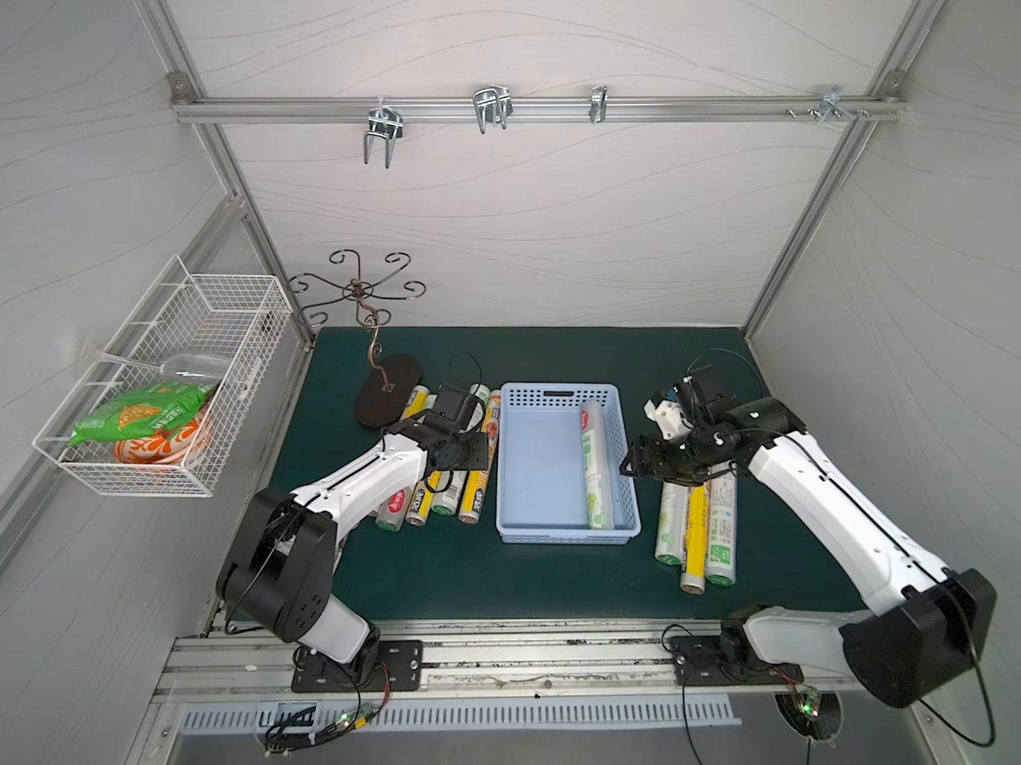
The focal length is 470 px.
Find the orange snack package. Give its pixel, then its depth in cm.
(166, 445), 63.5 cm
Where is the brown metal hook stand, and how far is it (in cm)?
(360, 292), 85.8 cm
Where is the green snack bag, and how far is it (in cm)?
(168, 406), 56.1 cm
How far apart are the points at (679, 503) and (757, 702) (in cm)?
31.5
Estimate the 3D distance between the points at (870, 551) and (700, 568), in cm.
42.4
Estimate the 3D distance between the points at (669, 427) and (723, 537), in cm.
28.1
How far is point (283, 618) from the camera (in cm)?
43.3
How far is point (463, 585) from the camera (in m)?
0.835
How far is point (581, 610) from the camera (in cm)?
79.7
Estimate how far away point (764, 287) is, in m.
1.162
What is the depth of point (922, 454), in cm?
75.8
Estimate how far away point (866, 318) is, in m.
0.876
